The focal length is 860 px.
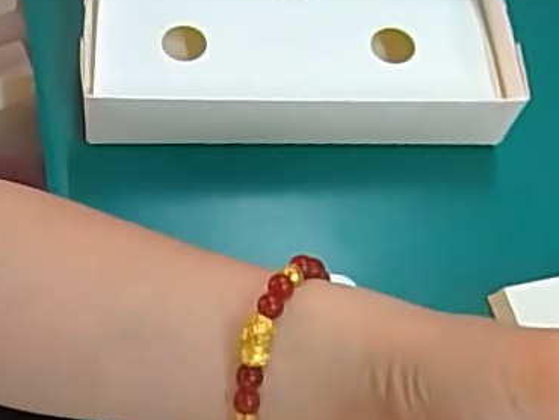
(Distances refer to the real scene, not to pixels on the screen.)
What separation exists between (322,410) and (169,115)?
0.499ft

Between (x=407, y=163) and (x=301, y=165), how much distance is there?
50 mm

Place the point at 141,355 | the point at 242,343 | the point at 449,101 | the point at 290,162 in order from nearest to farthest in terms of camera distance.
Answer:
the point at 242,343 < the point at 141,355 < the point at 449,101 < the point at 290,162

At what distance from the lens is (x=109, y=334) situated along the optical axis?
0.915 feet

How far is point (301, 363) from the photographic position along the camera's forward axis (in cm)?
25.3

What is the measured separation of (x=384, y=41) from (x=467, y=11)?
4.0cm

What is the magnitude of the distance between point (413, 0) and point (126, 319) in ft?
0.714

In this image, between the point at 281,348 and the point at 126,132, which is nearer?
the point at 281,348

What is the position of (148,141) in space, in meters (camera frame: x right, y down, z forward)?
(-0.058, -0.030, 0.376)

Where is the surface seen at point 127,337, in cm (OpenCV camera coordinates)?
(-4.9, 4.1, 27.7)

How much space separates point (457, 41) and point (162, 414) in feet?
0.707

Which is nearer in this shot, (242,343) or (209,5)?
(242,343)

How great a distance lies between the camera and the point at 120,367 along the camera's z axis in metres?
0.284

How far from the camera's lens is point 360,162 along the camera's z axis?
40.4 cm

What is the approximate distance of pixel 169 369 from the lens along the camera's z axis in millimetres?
276

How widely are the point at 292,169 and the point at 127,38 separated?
9.7cm

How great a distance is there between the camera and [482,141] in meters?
0.396

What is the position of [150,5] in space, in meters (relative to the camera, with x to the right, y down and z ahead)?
(-0.060, -0.095, 0.392)

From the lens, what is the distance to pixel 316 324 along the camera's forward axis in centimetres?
25.3

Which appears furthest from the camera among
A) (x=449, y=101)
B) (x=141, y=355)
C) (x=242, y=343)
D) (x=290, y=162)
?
(x=290, y=162)

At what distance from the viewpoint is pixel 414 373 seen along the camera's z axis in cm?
22.9

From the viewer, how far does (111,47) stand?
0.385 metres

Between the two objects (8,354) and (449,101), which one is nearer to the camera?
(8,354)
